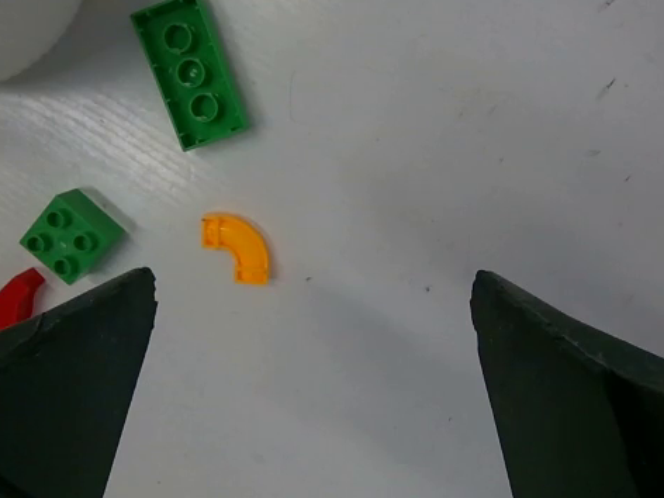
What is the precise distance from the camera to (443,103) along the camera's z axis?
247mm

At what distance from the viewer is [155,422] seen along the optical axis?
0.301m

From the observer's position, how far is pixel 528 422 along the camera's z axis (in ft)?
0.353

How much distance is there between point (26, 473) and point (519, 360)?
91 millimetres

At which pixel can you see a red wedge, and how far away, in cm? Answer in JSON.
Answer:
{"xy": [11, 298], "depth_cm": 27.1}

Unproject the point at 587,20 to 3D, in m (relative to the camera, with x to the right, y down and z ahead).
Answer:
(0.112, -0.100, 0.234)

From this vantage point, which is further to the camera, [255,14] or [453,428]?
[453,428]

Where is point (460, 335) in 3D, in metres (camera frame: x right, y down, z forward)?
(0.064, 0.043, 0.278)

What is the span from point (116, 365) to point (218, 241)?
0.142 metres

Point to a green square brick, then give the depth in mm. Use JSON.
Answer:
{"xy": [73, 235], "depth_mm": 253}

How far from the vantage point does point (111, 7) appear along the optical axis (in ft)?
0.800

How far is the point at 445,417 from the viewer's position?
0.953 ft

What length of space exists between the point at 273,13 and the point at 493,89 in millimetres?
104

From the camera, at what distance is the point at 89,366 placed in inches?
4.43

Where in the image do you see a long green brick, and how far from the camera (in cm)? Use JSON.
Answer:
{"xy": [190, 69], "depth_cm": 24.4}

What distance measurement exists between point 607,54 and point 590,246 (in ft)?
0.290

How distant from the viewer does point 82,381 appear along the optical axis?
10.9 centimetres

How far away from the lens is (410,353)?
0.282 metres

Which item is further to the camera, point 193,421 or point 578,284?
point 193,421

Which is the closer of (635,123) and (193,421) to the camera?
(635,123)
